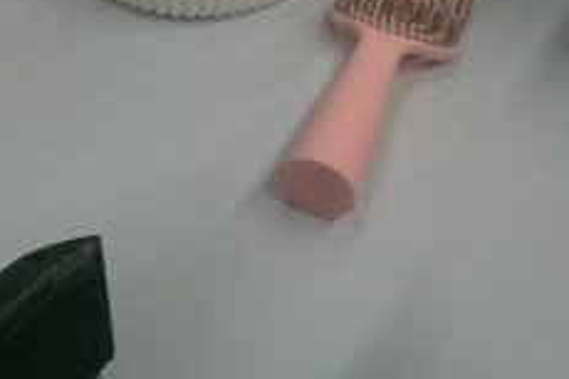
Check whether the width of the brush handle is under 1 cm. Write 1 for yes and 0 for no.
0
